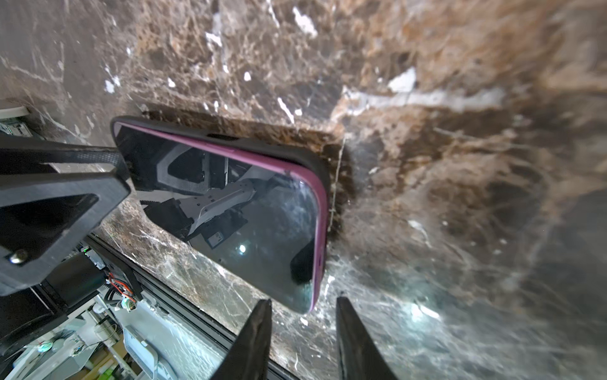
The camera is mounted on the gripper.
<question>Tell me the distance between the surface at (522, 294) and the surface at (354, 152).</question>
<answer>2.8 inches</answer>
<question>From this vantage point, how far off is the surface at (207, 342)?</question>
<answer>10.5 inches</answer>
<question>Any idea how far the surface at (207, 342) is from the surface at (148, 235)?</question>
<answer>5.8 inches</answer>
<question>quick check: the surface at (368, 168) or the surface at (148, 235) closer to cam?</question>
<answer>the surface at (368, 168)</answer>
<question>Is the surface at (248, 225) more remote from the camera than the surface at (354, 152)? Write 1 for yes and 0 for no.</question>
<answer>1</answer>
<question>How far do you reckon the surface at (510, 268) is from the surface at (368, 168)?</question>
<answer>2.1 inches</answer>
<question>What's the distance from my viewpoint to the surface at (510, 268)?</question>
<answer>2.7 inches</answer>
